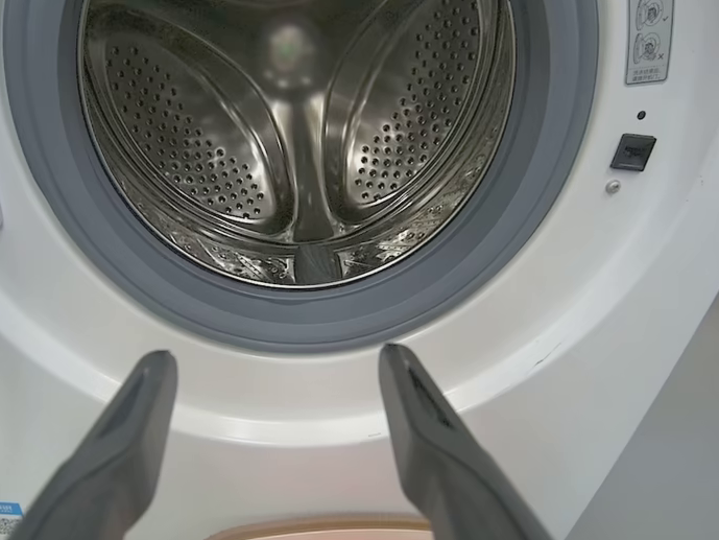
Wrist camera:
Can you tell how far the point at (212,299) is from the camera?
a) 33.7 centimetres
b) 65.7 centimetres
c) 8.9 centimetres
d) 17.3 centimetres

a

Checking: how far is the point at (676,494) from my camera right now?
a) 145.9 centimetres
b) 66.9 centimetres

b

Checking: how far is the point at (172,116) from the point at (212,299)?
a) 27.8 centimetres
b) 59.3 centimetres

a

